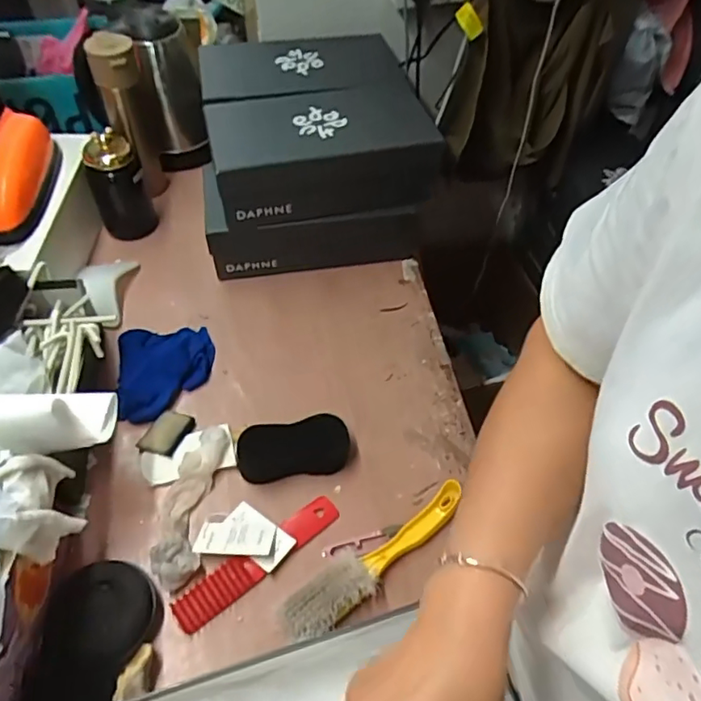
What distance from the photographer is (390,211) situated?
0.80 m

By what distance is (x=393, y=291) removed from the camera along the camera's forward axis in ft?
2.74

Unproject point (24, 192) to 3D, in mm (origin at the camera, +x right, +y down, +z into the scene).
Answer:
(-415, -201, 725)

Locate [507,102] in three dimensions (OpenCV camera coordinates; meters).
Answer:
(0.284, -0.447, 1.029)

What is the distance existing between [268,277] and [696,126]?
0.64m

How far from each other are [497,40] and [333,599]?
2.943ft

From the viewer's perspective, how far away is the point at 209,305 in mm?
798

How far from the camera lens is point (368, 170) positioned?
28.78 inches

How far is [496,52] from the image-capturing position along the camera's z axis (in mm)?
953

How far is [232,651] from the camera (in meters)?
0.53

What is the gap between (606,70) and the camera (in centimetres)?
100.9

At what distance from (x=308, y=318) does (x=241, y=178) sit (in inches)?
8.29

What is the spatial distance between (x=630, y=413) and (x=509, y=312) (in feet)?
3.81

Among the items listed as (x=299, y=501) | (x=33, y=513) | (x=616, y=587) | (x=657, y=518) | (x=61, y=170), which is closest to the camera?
(x=657, y=518)

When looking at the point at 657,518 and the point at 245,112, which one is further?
the point at 245,112

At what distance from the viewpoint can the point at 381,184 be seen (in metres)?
0.76

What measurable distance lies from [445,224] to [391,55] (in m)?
0.36

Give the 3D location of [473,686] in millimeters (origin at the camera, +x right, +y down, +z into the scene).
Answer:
(62, 168, 285)

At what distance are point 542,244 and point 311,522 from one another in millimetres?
979

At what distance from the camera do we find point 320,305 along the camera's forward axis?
815mm

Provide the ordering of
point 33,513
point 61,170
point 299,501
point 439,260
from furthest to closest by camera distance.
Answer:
point 439,260 > point 61,170 > point 299,501 > point 33,513

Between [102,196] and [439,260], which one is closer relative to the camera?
[102,196]

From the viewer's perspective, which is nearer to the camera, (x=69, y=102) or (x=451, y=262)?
(x=69, y=102)
